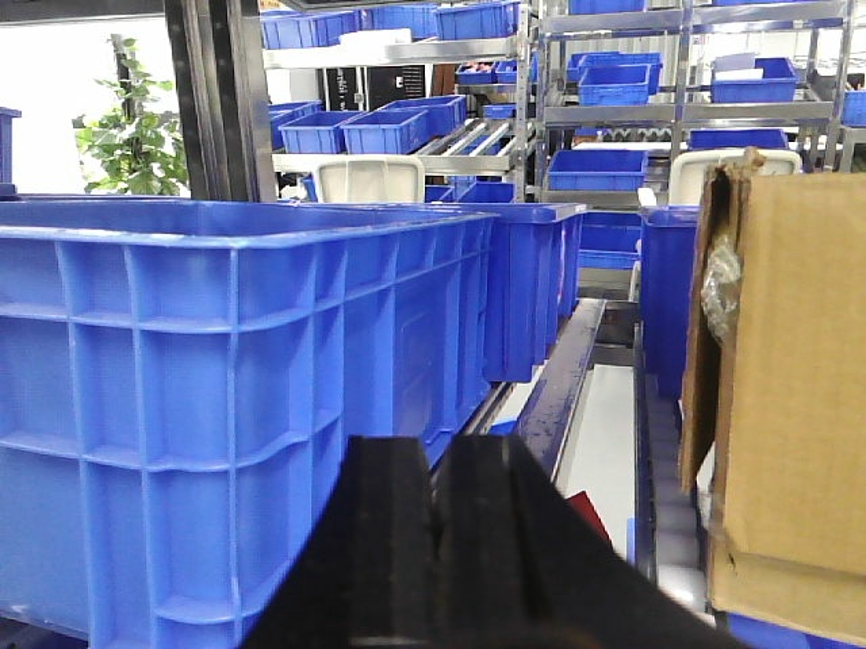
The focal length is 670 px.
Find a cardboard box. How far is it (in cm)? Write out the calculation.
Position in the image: (777, 392)
Edges: (773, 177), (773, 621)
Size in the image = 621 - 177 = 444 px
Real size: about 18.6 cm
Distance from the camera = focal length * real size / size in the image = 670 * 18.6 / 444 = 28.1 cm
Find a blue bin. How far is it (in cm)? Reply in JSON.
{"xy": [669, 230], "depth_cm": 58.7}
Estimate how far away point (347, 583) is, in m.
0.077
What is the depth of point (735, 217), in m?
0.278
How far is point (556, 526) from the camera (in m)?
0.087
